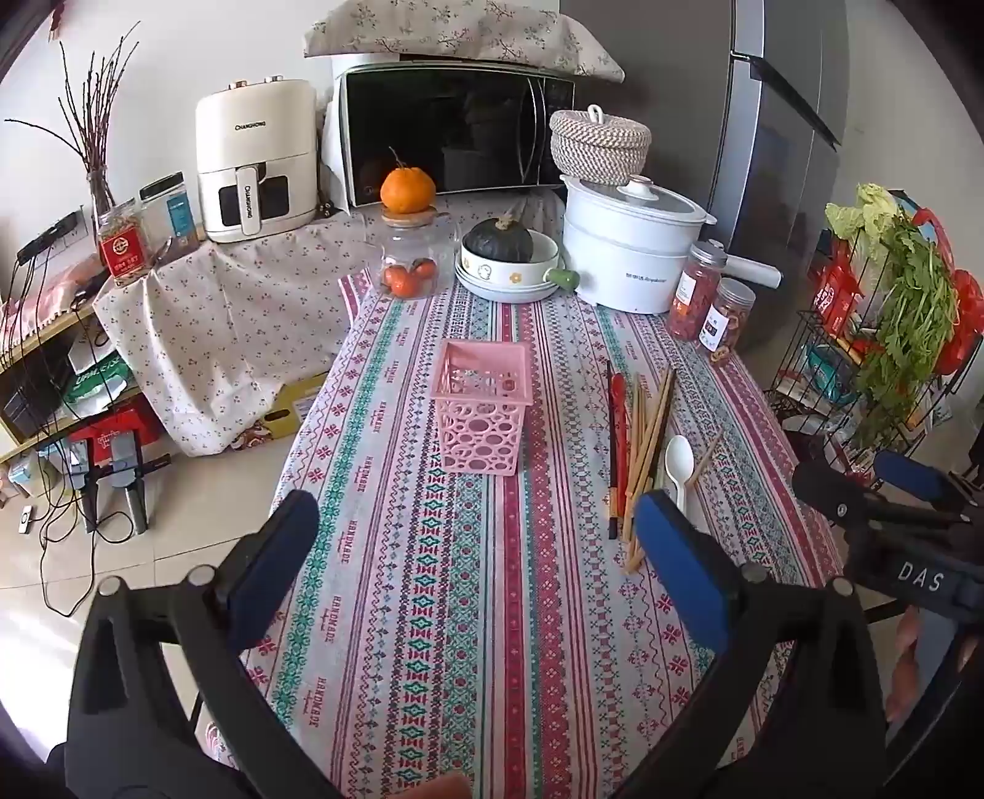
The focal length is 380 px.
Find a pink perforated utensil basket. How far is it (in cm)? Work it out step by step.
Pixel: (483, 384)
Endpoints: (477, 473), (484, 341)
Size in the image = √((484 - 477)² + (473 - 341)²) = 132 px
Real size ≈ 11.8 cm
Distance = focal length · real size / size in the image = 380 · 11.8 / 132 = 34.0 cm
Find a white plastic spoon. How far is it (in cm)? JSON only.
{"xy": [678, 450], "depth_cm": 34.9}
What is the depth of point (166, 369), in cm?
54.0
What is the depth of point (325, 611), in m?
0.237
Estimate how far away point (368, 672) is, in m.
0.204
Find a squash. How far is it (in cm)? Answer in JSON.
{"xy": [497, 240], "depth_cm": 51.2}
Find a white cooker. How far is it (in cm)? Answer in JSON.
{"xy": [630, 236], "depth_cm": 45.7}
